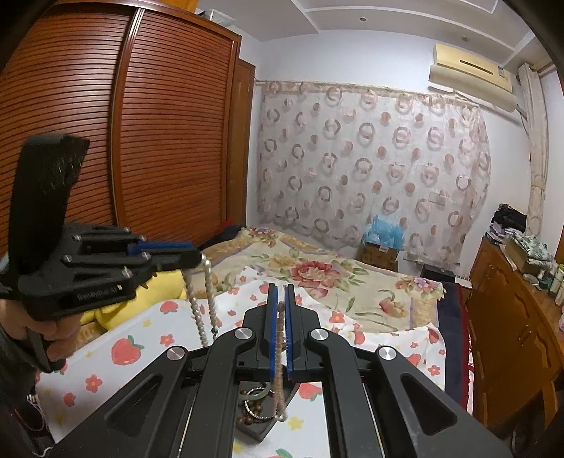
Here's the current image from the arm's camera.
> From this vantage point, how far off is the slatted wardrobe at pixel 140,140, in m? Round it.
0.74
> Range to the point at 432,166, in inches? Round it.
57
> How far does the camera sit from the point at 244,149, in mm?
2111
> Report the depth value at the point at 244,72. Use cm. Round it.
172
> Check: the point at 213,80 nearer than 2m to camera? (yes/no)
Yes.
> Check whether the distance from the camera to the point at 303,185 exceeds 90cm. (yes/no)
Yes.
